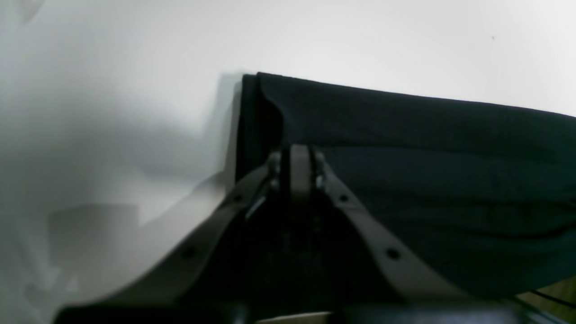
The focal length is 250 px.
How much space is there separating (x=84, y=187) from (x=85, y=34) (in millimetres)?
98

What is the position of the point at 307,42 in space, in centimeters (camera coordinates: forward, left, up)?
(17.8, -1.0, 8.9)

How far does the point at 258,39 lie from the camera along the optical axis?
171 mm

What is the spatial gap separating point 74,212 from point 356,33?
0.766ft

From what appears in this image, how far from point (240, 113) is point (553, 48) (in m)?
0.289

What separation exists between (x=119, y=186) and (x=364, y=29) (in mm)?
209

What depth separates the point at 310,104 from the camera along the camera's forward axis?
6.73 inches

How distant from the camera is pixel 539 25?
214mm

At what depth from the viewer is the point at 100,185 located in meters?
0.160

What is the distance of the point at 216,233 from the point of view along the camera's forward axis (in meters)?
0.069

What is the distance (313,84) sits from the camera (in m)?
0.177

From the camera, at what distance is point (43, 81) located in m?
0.150

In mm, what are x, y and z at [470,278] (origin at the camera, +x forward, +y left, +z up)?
(205, -151, -97)

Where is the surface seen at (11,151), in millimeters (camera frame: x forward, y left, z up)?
(150, 177, 8)

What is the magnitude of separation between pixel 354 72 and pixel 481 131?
121mm

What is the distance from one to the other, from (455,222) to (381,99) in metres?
0.119

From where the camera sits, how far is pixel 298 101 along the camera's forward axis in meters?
0.169

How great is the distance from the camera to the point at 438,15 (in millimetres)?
198
